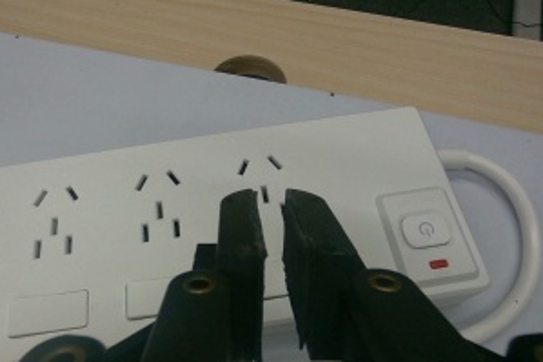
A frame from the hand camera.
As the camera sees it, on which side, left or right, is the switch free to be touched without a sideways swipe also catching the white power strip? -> right
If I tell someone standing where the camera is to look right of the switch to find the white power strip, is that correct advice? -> no
